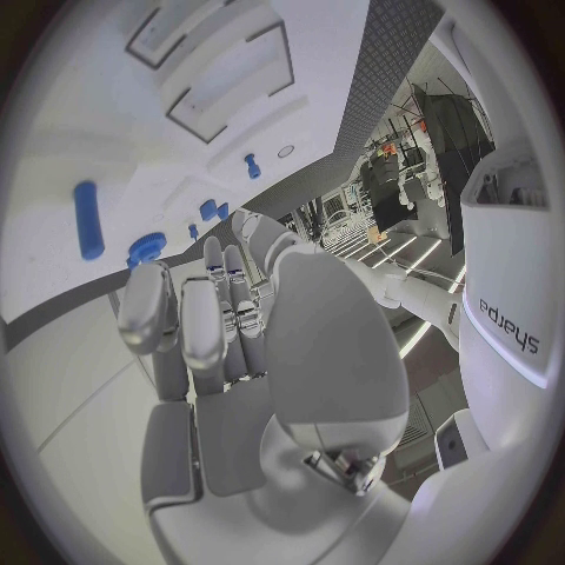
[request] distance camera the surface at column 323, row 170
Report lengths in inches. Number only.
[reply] 12
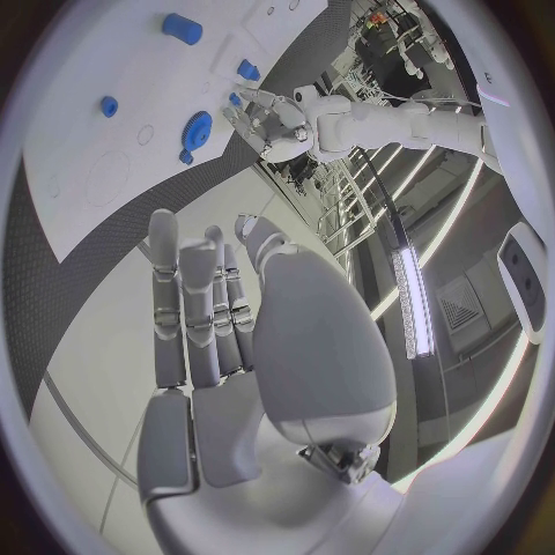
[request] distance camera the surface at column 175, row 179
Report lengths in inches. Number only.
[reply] 10
